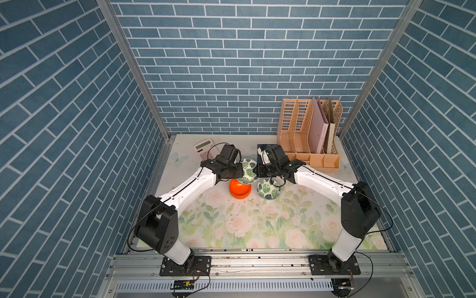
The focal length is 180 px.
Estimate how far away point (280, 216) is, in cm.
89.1
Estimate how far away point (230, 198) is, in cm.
94.6
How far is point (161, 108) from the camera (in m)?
1.104
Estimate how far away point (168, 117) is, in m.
1.152
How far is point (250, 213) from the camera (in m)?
0.900
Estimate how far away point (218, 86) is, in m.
0.991
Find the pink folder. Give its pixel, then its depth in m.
(319, 124), 0.899 m
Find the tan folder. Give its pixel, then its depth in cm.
(330, 138), 94.8 cm
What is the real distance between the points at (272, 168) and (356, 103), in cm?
71.3
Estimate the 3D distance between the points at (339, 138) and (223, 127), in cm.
78.4
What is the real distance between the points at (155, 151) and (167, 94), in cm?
36.2
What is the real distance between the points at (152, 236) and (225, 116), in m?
0.832
